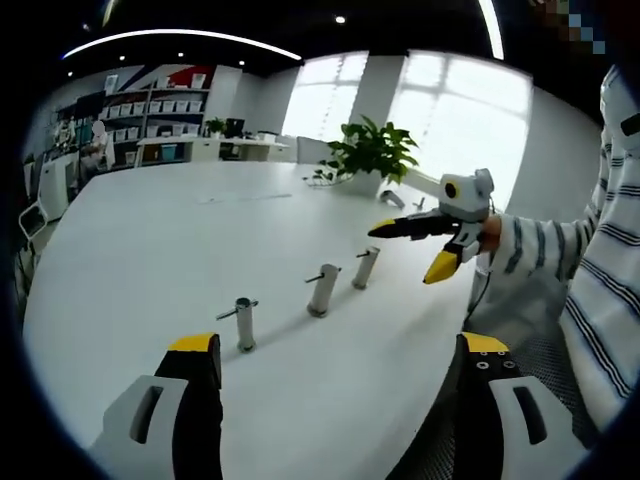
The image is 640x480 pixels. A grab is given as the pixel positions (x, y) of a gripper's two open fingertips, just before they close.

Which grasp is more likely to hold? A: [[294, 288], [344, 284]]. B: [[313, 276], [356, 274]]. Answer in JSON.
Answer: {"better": "A", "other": "slips"}

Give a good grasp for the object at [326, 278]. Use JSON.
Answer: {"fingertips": [[312, 273], [338, 308]]}

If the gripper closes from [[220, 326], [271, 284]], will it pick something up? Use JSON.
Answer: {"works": false, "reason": "slips"}

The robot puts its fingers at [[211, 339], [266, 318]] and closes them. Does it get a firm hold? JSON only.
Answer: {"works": true}

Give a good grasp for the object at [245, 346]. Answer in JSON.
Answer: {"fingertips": [[213, 352], [262, 308]]}

